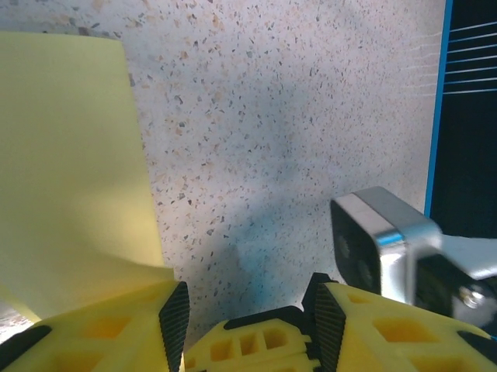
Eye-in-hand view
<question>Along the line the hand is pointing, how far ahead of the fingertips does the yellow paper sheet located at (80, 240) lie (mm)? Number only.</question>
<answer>15</answer>
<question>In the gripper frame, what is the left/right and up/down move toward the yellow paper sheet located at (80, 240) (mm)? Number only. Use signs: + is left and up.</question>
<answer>(+59, +9)</answer>
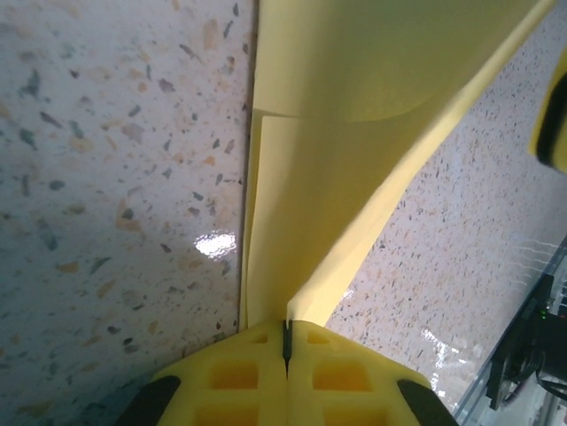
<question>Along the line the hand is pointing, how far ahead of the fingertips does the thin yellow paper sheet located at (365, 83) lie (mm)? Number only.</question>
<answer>36</answer>
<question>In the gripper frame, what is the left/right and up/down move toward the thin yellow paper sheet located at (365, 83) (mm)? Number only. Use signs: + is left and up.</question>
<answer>(-21, +61)</answer>
